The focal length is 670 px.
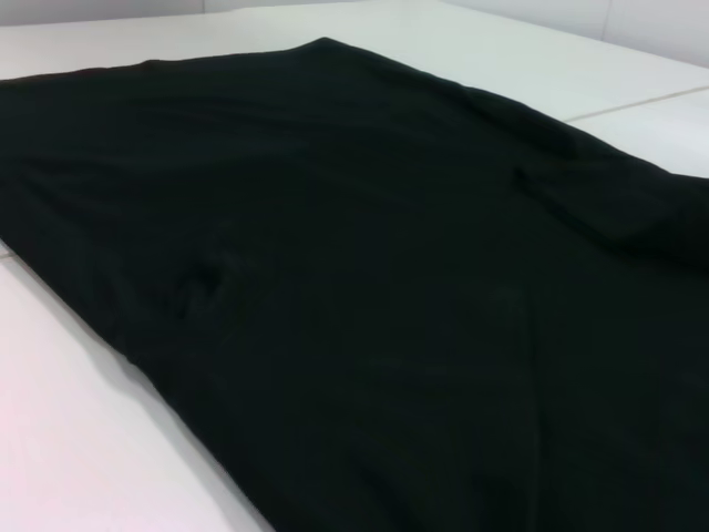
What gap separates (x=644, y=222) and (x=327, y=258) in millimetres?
216

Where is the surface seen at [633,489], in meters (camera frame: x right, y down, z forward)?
(0.106, 0.081, 0.253)

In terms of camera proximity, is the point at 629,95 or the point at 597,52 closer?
the point at 629,95

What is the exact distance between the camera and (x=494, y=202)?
1.557ft

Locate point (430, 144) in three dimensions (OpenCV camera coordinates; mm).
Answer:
(70, -105, 562)

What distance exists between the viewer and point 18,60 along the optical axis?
0.69 metres

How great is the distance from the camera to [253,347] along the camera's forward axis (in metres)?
0.31

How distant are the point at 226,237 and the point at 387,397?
0.16 m

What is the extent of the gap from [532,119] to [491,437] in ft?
1.33

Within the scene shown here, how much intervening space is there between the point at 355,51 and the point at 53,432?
63.6 centimetres

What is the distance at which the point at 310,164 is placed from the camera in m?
0.51

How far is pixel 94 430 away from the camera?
0.26 metres

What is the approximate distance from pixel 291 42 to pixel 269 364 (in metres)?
0.64

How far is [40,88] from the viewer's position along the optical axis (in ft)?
2.00

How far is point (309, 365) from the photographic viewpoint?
0.30 m

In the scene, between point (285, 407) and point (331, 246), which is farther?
point (331, 246)

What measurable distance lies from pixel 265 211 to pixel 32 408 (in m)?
0.20

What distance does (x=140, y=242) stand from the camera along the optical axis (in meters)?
0.39

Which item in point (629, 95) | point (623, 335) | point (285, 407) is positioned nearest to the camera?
point (285, 407)

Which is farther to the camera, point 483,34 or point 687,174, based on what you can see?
point 483,34

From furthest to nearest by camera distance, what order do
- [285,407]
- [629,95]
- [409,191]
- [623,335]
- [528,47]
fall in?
[528,47] > [629,95] > [409,191] > [623,335] > [285,407]

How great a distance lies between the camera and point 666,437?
0.28 m

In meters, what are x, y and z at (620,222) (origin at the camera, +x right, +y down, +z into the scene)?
(0.181, -0.032, 0.449)
